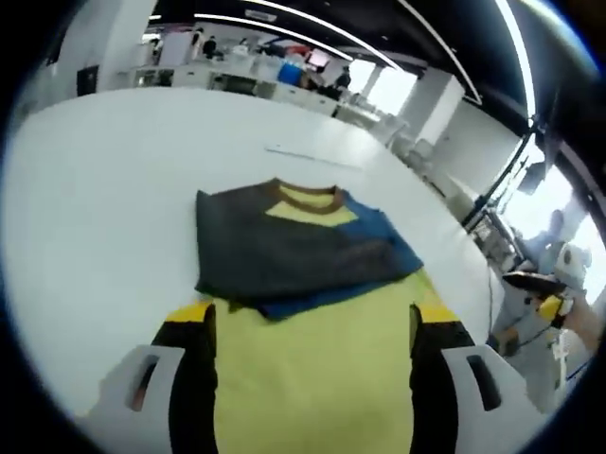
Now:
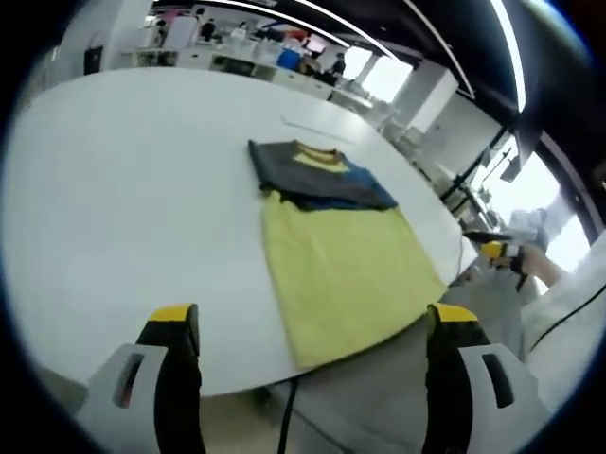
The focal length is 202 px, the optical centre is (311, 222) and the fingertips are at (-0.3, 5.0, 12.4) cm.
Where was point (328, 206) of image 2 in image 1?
[313, 304]
